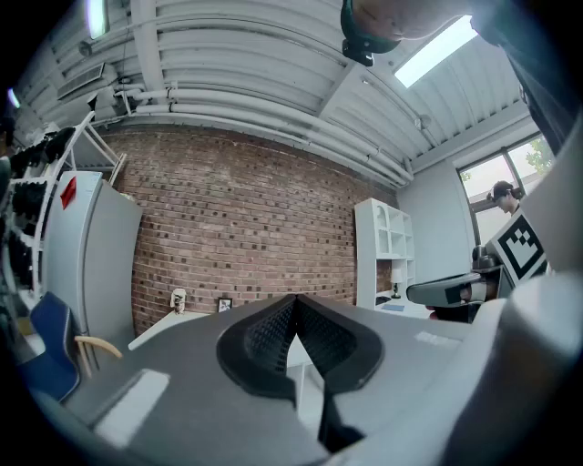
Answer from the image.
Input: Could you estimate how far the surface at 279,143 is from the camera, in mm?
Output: 1380 mm or so.
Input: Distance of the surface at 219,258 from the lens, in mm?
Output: Approximately 969 mm.
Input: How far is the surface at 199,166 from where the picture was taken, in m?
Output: Roughly 1.022 m from the viewpoint.
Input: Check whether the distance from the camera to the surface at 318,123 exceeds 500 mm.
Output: Yes.
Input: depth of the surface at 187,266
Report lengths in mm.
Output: Depth: 866 mm.
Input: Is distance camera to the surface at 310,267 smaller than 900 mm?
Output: No.
